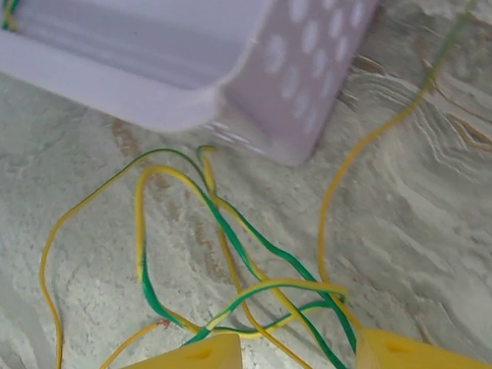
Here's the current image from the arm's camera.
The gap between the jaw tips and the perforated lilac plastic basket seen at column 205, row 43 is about 15.2 cm.
